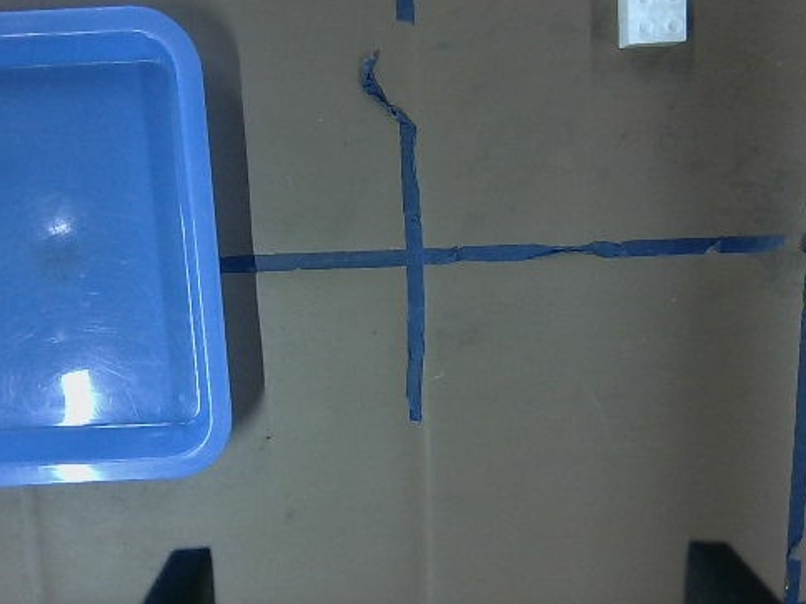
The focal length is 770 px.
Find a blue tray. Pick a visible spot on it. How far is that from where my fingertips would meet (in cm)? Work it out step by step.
Where the fingertips would meet: at (445, 561), depth ≈ 16.0 cm
Blue tray: at (39, 340), depth ≈ 47.0 cm
Ahead = object depth − fingertip depth = 47.0 − 16.0 = 31.0 cm
Right of the fingertips ≈ -22.3 cm
Down from the fingertips ≈ -2.3 cm
Distance = √(ahead² + right² + down²) = √(31.0² + (-22.3)² + (-2.3)²) = 38.3 cm
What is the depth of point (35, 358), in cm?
47.2
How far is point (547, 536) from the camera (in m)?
0.490
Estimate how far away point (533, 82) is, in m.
0.442
